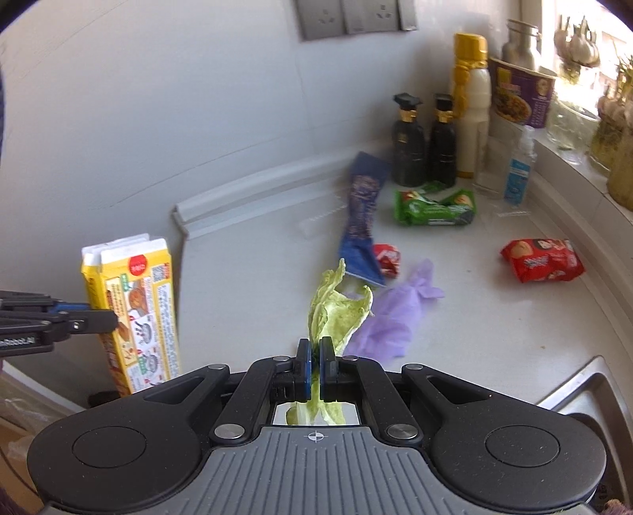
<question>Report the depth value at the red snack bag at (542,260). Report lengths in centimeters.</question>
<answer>29</answer>
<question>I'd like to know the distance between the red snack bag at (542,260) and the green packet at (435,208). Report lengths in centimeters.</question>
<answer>16</answer>
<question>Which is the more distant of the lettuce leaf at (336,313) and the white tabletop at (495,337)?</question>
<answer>white tabletop</answer>
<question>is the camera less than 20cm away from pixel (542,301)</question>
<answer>No</answer>
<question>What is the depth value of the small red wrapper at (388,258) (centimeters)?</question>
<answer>35</answer>
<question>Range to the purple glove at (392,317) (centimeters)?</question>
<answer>30</answer>
